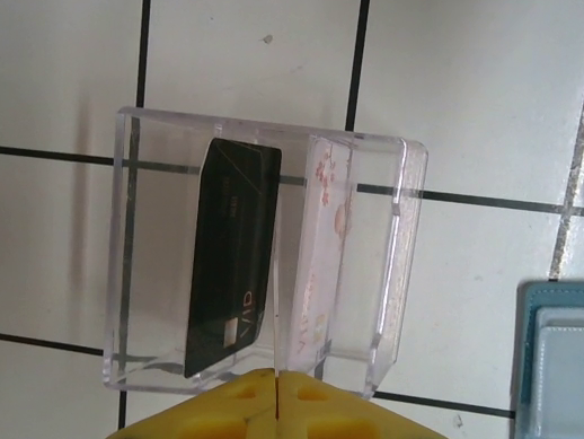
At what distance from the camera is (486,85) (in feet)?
0.66

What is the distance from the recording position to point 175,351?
0.22m

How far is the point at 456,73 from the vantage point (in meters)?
0.20

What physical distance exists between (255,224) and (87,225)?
0.314 ft

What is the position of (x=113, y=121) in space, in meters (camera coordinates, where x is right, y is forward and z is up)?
(-0.087, 0.213, 0.048)

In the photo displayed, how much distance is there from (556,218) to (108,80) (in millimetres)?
217

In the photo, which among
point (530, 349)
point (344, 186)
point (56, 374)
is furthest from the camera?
point (56, 374)

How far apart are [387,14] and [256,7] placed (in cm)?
5.8

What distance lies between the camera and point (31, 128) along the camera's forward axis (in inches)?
8.50

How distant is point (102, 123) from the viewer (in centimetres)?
21.4

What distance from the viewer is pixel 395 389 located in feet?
0.72

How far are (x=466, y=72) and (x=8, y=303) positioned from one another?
0.831 feet

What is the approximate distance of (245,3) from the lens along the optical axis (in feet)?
0.67

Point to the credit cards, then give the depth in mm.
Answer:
[235,257], 171 mm

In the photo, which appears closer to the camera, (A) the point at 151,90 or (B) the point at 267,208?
(B) the point at 267,208

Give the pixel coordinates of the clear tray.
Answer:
[126, 252]

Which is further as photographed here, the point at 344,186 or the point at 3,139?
the point at 3,139

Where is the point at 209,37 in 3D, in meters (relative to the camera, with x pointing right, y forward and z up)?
(-0.038, 0.206, 0.084)

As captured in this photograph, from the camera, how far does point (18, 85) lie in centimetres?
21.4
